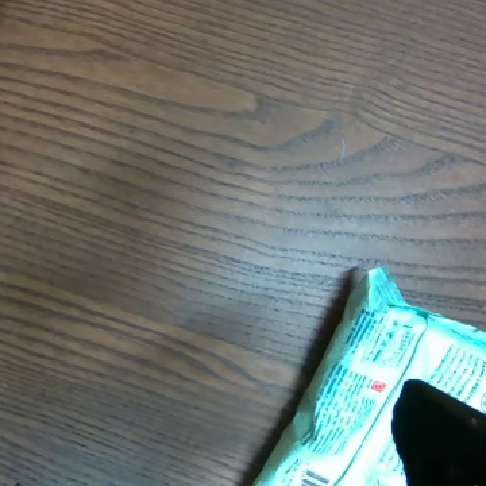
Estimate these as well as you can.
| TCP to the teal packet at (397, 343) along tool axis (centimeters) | 7.6 |
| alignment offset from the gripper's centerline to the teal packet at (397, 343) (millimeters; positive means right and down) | (+91, +46) |
